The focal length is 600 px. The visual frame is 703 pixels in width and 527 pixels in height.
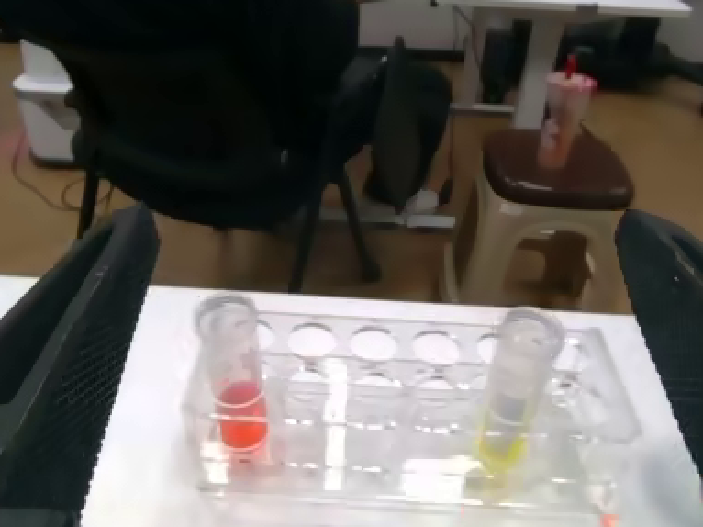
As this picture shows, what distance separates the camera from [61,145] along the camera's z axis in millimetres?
2006

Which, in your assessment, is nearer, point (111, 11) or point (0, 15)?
point (111, 11)

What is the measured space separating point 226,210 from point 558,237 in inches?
34.54

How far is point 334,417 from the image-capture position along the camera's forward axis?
1.279ft

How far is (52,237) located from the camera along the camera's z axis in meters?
1.737

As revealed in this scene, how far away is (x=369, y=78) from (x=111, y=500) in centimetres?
89.9

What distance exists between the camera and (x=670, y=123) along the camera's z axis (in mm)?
2570

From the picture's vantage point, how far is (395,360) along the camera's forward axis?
42.0cm

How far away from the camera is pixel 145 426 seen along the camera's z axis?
0.381 metres

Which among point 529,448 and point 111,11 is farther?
point 111,11

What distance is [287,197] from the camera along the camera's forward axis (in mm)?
1116

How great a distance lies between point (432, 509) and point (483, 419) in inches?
2.43

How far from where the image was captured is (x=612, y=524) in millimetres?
342

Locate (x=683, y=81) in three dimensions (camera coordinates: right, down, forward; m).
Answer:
(1.670, -0.914, 2.984)

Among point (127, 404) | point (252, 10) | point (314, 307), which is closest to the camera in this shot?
point (127, 404)

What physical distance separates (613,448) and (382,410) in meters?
0.142

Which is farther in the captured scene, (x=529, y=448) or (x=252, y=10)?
(x=252, y=10)

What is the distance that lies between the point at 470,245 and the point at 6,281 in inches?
41.84

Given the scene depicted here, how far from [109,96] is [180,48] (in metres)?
0.286

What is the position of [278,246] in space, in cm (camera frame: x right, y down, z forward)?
(-21.7, -4.9, 175.7)

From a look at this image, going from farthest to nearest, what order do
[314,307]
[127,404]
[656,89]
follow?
[656,89]
[314,307]
[127,404]

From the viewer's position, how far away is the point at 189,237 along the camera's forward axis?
177.0cm

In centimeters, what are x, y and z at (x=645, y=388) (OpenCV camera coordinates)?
(20.7, 8.8, 42.3)
